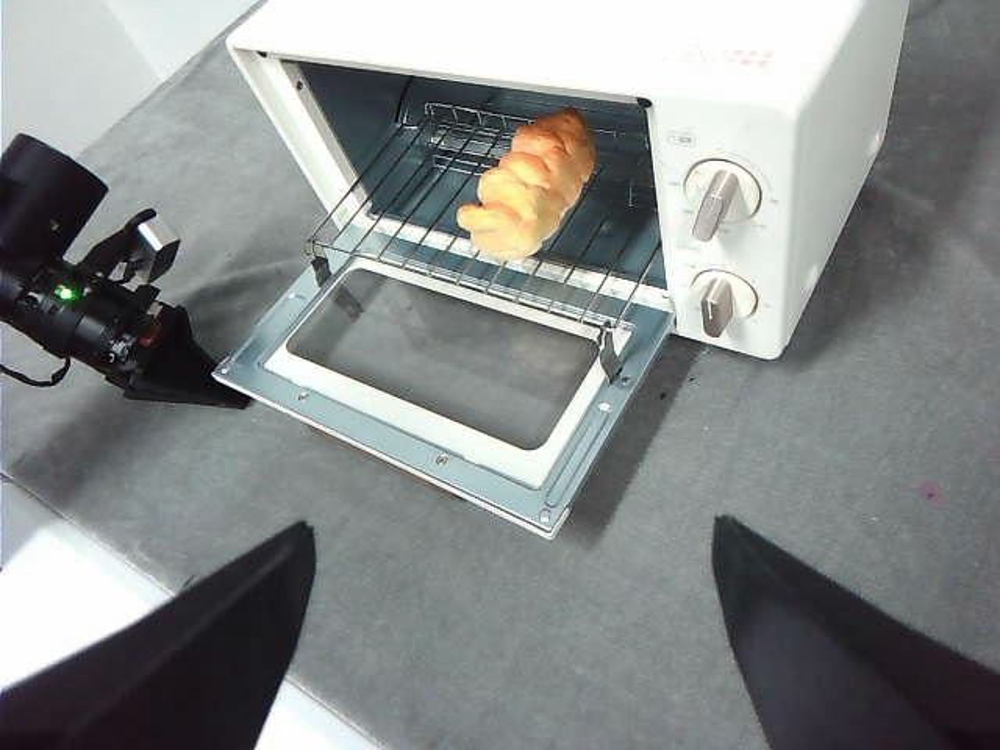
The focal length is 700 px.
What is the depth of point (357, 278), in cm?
59.9
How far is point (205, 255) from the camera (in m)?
0.667
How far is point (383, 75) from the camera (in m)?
0.537
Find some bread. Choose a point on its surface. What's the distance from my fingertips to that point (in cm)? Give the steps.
Where the fingertips would meet: pixel (518, 542), depth ≈ 12.3 cm
Bread: pixel (528, 191), depth ≈ 41.9 cm
Forward = object depth − fingertip depth = 41.9 − 12.3 = 29.6 cm
Right of the fingertips ≈ 0.9 cm
Down from the fingertips ≈ -13.8 cm
Total distance = √(forward² + right² + down²) = √(29.6² + 0.9² + (-13.8)²) = 32.7 cm
